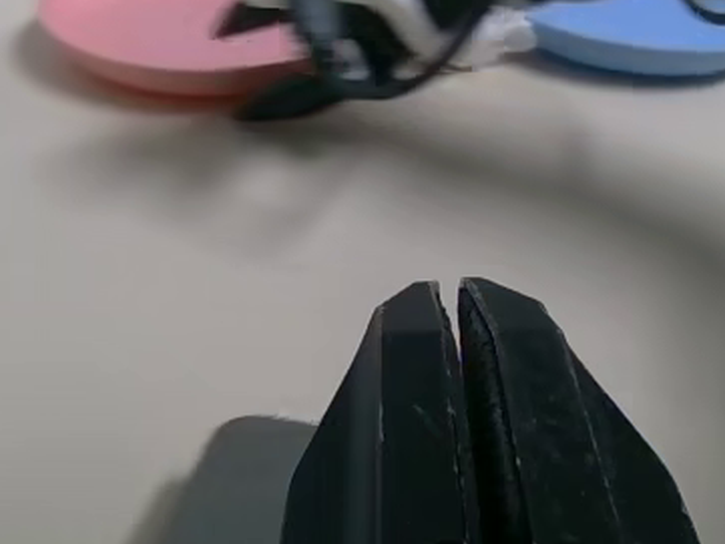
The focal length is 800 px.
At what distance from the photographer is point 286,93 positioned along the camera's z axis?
1.186ft

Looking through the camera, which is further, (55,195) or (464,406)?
(55,195)

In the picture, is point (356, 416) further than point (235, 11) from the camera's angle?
No

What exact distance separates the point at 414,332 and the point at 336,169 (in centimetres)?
26.7

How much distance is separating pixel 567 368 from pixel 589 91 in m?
0.366

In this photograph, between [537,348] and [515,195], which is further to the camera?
[515,195]

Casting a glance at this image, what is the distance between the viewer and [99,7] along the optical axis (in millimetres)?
453

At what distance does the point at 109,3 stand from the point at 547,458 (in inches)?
18.22

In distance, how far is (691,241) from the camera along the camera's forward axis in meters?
0.311

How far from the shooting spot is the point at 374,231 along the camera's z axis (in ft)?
1.013

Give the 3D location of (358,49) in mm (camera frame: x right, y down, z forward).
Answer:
(-2, -90, 316)

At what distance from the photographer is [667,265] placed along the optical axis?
0.980 feet

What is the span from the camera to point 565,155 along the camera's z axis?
359 mm

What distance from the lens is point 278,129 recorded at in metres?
0.367

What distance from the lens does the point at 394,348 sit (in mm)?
77

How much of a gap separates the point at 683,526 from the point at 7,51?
1.455ft

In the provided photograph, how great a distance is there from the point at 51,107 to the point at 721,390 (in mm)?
315

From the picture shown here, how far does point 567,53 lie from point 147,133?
22.7cm

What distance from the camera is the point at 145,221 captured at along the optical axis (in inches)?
12.14

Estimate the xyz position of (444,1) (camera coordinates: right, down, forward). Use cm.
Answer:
(3.1, -10.3, 29.5)

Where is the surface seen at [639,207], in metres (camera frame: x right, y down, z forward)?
(0.116, -0.027, 0.328)
